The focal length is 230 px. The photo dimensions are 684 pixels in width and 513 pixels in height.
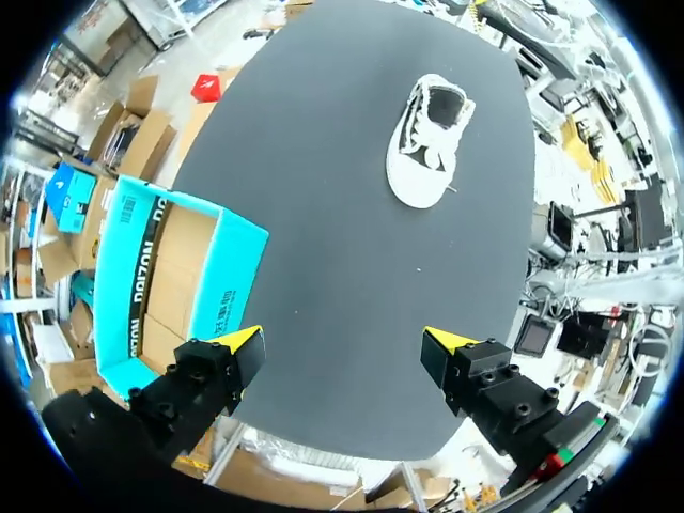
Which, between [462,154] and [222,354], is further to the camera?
[462,154]

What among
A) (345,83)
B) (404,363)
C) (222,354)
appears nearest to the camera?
(222,354)

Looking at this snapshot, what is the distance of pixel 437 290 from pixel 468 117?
26.5cm

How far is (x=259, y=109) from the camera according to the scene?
34.0 centimetres

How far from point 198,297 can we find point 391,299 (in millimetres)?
255

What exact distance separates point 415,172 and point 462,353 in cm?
26.6

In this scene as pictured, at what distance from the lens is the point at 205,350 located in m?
0.070

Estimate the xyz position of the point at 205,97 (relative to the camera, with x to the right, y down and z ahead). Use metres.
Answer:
(-0.855, -0.945, 0.960)

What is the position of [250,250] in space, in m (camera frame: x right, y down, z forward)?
(-0.121, 0.000, 0.275)

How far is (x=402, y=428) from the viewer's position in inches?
12.16

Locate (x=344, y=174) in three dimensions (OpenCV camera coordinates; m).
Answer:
(0.001, -0.116, 0.333)

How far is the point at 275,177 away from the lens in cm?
33.1

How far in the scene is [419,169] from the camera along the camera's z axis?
0.926 feet

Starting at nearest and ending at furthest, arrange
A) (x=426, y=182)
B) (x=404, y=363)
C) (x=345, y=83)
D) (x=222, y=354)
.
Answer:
1. (x=222, y=354)
2. (x=426, y=182)
3. (x=404, y=363)
4. (x=345, y=83)

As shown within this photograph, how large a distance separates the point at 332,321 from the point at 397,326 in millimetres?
97

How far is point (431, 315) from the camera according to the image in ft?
1.060

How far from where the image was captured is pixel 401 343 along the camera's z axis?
32.0 centimetres

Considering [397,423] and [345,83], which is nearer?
[397,423]

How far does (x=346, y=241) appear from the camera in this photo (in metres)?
0.327

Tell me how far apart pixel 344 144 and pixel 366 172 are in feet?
0.196

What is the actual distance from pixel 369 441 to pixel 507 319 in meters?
0.344

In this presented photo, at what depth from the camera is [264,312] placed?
31.8 centimetres

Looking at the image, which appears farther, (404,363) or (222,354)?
(404,363)
